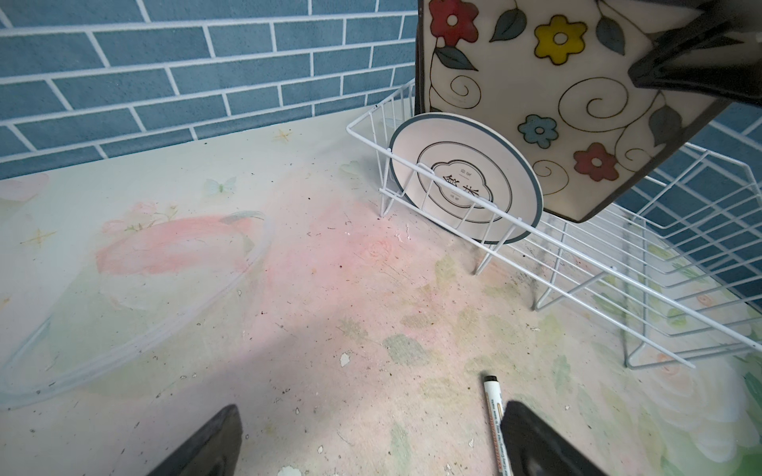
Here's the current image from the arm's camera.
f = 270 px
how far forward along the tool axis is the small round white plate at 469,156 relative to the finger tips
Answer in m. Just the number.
0.218
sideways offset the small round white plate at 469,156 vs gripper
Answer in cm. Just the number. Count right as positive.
+10.2
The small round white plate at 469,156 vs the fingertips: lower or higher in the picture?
higher
